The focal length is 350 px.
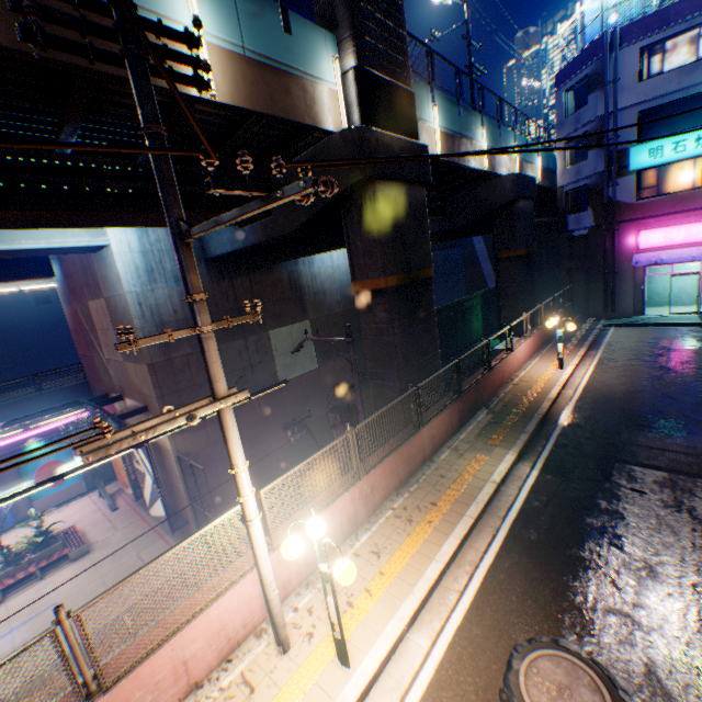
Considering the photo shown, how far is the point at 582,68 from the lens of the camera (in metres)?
20.7

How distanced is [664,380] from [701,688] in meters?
11.6

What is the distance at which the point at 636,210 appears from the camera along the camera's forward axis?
20.2m

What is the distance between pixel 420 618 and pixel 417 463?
13.1 feet

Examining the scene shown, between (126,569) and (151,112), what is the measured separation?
19.2 metres

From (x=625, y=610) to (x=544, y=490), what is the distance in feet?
9.67

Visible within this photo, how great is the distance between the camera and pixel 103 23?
19.3 ft

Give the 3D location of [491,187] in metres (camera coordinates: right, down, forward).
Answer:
(8.09, -9.42, 20.16)

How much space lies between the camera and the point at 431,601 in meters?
6.00

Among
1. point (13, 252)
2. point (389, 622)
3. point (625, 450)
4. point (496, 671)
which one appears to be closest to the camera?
point (496, 671)

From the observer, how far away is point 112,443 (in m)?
3.49

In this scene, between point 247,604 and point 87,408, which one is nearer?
point 247,604

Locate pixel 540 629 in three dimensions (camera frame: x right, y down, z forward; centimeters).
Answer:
(287, 422, 533)

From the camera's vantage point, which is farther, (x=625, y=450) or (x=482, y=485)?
(x=625, y=450)

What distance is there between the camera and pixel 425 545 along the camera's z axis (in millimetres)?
6949

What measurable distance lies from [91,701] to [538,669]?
570 centimetres

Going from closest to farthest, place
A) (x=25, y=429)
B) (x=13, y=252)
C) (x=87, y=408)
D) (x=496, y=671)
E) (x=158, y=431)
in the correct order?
1. (x=158, y=431)
2. (x=496, y=671)
3. (x=13, y=252)
4. (x=25, y=429)
5. (x=87, y=408)

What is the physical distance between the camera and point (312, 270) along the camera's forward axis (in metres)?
21.2

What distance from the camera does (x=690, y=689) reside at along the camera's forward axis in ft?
14.4

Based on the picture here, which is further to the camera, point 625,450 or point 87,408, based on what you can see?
point 87,408

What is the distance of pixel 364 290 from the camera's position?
11430 millimetres

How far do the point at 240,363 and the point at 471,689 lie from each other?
50.8ft

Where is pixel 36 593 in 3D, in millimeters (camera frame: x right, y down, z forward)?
(-13730, 10615, 15336)
